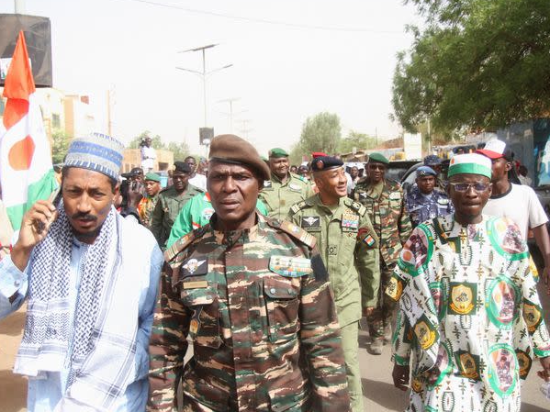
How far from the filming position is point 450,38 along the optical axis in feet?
48.5

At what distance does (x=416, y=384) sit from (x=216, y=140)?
1.64 metres

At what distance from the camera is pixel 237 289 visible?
206cm

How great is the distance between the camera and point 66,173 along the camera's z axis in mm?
2297

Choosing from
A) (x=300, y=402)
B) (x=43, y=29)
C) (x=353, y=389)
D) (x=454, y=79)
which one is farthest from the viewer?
(x=454, y=79)

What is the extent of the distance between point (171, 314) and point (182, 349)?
16 centimetres

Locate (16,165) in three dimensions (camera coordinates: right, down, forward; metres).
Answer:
(-1.82, -0.28, 3.95)

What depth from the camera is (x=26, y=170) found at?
3962 millimetres

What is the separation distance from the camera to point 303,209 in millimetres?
4274

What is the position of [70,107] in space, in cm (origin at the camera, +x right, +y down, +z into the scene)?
(-1875, -899, 5165)

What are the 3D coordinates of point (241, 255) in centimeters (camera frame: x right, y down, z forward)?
(-13, 19, 211)

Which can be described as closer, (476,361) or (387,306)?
(476,361)

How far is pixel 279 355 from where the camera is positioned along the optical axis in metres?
2.06

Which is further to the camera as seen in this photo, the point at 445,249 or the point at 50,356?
the point at 445,249

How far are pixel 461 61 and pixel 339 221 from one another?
11899 mm

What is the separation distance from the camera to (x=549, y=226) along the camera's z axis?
562 cm

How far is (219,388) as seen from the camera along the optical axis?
208 centimetres

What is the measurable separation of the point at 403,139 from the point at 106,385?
49.2m

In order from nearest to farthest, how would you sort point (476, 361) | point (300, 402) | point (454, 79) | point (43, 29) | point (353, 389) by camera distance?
point (300, 402) < point (476, 361) < point (353, 389) < point (43, 29) < point (454, 79)

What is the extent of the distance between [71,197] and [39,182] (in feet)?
6.04

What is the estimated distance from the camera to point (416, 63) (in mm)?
17198

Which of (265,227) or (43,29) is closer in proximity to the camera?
(265,227)

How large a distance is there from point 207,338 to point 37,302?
0.73 metres
